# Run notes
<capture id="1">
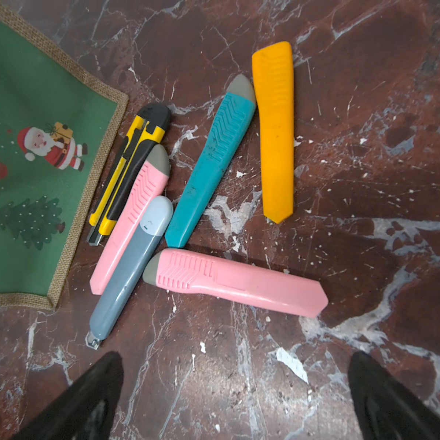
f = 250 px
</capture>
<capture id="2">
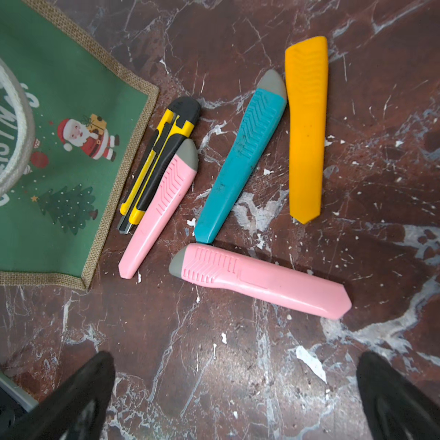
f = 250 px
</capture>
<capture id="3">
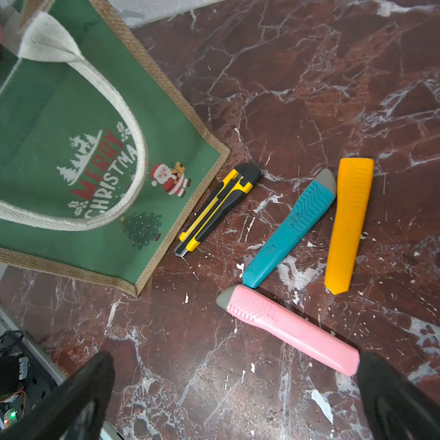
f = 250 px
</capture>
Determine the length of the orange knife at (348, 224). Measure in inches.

5.4

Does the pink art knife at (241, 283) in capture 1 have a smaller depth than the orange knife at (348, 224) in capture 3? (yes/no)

yes

